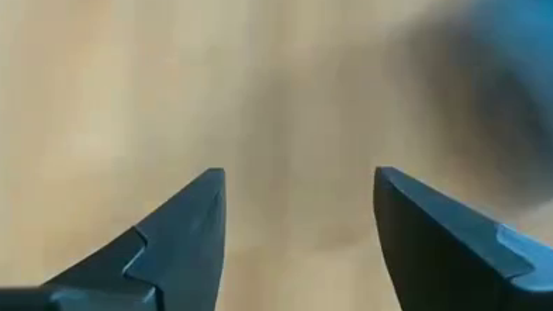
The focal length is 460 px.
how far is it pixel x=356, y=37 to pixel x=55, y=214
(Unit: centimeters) 19.7 cm
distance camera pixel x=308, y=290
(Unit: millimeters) 271 mm
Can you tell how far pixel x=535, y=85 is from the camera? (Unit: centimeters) 30.3 cm
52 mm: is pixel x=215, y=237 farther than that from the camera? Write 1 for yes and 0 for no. 1
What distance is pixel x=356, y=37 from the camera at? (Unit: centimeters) 27.5 cm
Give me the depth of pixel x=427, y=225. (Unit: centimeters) 8.2 cm
